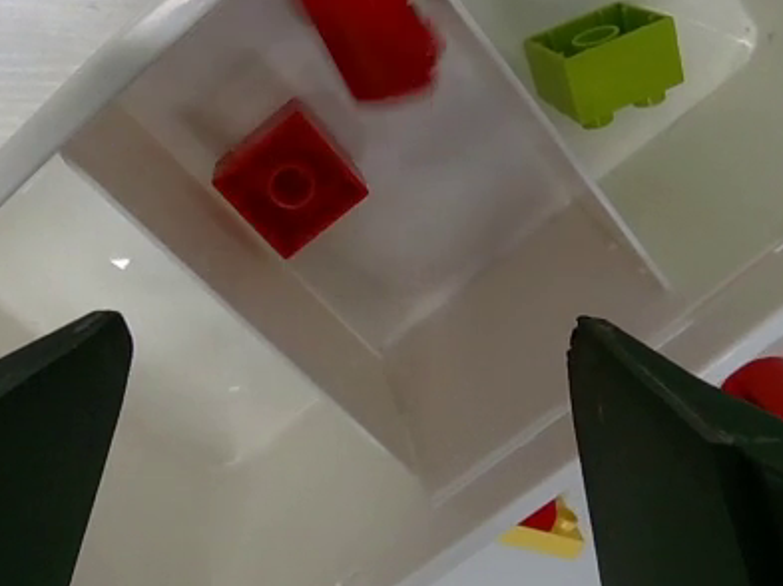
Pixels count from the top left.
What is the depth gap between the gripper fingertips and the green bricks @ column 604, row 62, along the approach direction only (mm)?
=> Approx. 88 mm.
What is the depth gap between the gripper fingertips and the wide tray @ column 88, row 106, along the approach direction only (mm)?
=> Approx. 26 mm.
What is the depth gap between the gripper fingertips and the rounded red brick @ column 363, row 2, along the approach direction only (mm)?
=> Approx. 87 mm.
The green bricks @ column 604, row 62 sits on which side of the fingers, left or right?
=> Right, judging by the image.
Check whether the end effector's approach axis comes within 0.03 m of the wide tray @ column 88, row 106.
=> No
